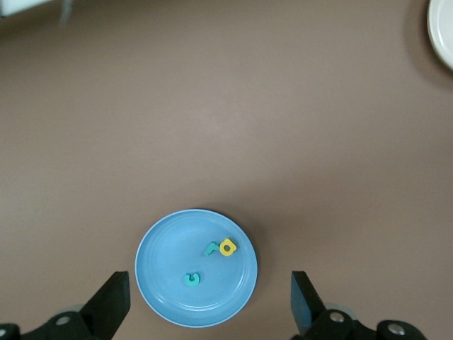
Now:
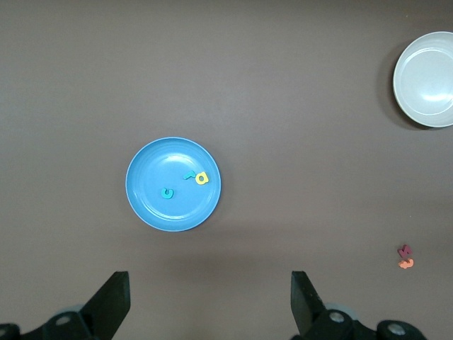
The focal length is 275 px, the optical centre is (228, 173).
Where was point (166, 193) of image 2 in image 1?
[191, 279]
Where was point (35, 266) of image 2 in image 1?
out of view
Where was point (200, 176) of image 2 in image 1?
[225, 246]
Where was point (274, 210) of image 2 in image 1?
[329, 254]
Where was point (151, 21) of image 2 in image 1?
[100, 79]
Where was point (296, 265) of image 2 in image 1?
[381, 312]
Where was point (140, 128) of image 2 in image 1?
[133, 211]
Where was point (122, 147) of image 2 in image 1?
[120, 241]
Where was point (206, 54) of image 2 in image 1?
[179, 93]
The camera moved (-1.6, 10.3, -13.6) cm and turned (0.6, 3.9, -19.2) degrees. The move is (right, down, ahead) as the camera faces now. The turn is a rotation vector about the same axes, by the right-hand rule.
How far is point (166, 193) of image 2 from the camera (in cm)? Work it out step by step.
Same point in image 1: (191, 279)
Lens distortion: small
Corrected for the turn = (191, 279) rotated by (-0.6, -3.9, 19.2) degrees = (138, 262)
Disparity in y = 262 − 193 = 69 px
Pixels from centre = 262 − 173 = 89 px
Depth = (focal length × move down − pixels from centre × move ahead) ÷ disparity = (275 × 10.3 − 89 × (-13.6)) ÷ 69 = (2832.5 − (-1210.4)) ÷ 69 = 4042.9 ÷ 69 = 58.6 cm
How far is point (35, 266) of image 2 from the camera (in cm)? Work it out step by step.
Same point in image 1: out of view, so can't triangulate
Depth by eye ≈ 59.5 cm
